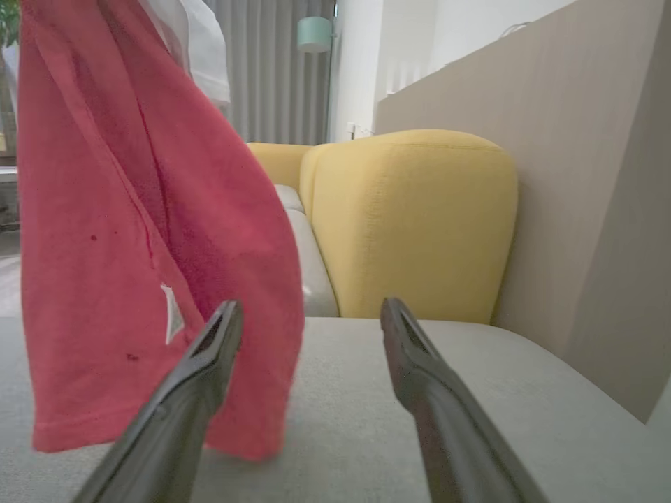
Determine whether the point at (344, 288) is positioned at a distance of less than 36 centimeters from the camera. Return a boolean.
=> false
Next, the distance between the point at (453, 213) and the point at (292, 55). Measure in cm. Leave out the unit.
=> 343.8
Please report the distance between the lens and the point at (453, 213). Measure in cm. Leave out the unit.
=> 62.4
